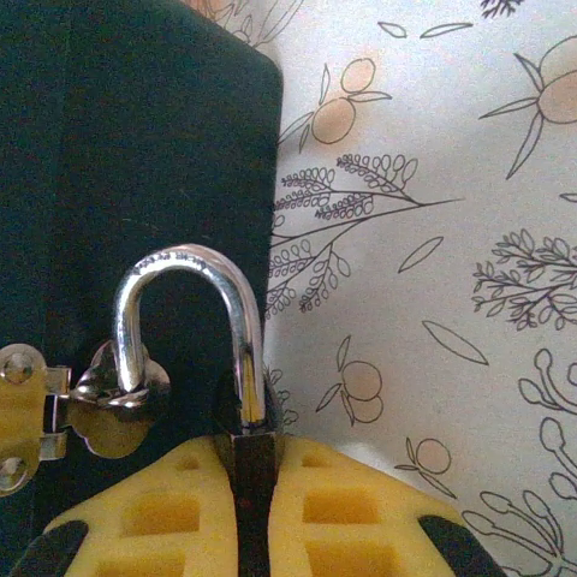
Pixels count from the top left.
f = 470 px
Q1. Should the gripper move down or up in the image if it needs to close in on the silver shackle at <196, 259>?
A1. up

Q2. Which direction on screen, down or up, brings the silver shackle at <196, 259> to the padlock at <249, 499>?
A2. down

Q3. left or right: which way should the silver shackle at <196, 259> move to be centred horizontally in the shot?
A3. right

